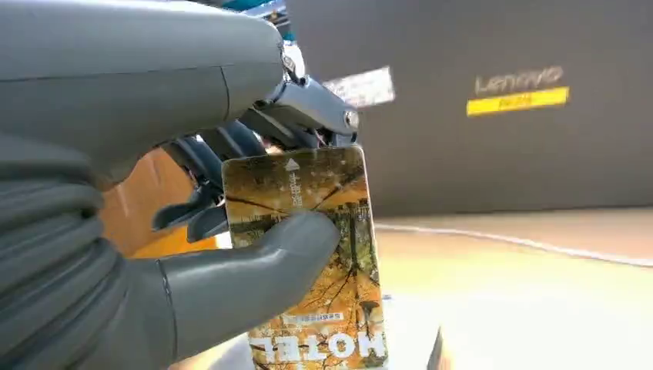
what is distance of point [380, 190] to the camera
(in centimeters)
It's 37.5 cm away.
